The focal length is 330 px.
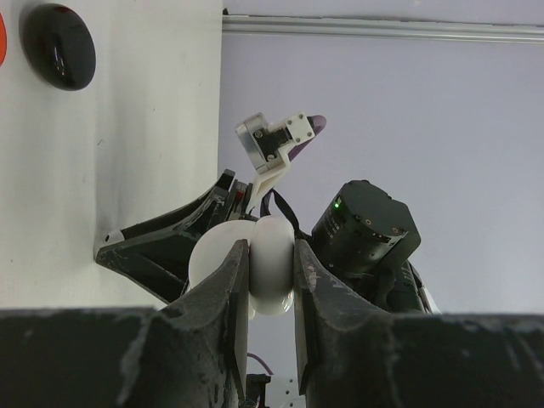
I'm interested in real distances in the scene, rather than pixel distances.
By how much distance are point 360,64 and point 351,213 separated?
0.699 metres

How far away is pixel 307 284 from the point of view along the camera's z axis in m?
0.096

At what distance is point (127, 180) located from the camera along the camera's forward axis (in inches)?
12.57

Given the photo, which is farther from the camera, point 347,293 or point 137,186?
point 137,186

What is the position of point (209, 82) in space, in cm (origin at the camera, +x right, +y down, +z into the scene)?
(-13.4, -23.9, 65.1)

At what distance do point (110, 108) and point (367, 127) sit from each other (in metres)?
0.659

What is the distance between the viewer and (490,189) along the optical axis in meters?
0.822

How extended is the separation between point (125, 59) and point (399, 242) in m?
0.290

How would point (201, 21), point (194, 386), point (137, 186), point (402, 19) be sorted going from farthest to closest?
point (402, 19)
point (201, 21)
point (137, 186)
point (194, 386)

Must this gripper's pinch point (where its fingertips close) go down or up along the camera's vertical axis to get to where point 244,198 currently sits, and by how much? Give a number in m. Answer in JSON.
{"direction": "up", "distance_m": 0.023}

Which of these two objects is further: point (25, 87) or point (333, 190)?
point (333, 190)

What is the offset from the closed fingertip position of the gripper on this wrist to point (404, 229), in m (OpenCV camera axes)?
(0.092, -0.001, 0.086)

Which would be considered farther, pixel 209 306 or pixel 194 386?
pixel 209 306

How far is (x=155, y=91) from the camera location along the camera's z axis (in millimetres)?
382

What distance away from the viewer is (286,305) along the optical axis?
139 millimetres

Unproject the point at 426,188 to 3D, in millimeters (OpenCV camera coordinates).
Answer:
(372, -37, 825)

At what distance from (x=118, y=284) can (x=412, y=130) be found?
2.454 feet

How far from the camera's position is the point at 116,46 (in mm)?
287

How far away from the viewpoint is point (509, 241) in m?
0.828

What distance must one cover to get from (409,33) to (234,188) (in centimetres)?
74.1

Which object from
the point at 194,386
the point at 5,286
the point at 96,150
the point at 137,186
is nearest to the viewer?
the point at 194,386

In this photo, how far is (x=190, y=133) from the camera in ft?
1.765

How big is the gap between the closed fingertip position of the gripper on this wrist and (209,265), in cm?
3.8

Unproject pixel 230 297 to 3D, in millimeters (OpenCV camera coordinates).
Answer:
(-12, 24, 86)

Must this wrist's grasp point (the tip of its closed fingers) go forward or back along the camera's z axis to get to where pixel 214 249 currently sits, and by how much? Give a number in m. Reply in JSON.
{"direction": "forward", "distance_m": 0.019}

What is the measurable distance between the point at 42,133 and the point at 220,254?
0.461 ft

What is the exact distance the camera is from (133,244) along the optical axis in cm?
25.8
